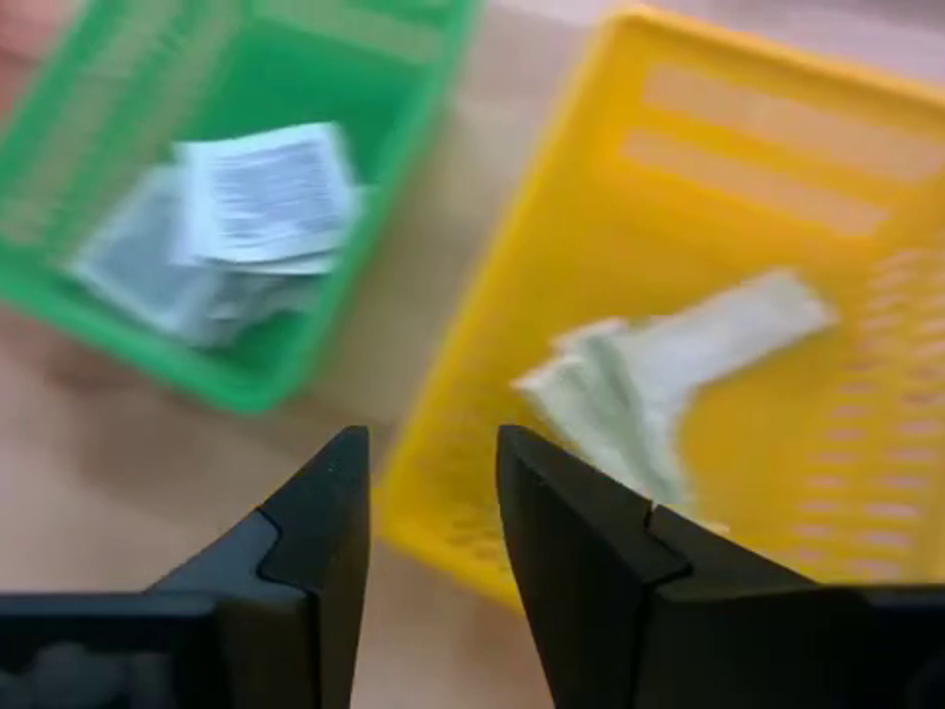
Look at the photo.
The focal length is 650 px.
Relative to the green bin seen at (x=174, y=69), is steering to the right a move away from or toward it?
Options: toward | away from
away from
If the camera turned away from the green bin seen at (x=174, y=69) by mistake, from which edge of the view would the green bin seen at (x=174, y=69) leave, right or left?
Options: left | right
left
